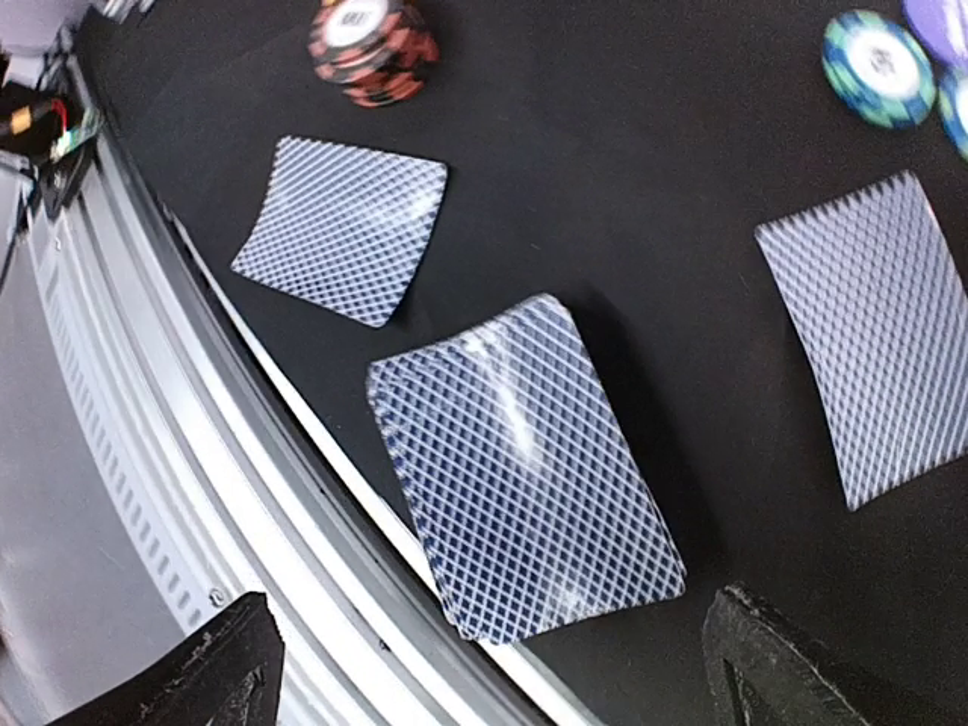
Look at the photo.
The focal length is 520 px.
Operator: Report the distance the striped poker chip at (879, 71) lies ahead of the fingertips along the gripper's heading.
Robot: 8.3 centimeters
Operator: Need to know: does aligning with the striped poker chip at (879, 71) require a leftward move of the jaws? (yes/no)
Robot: no
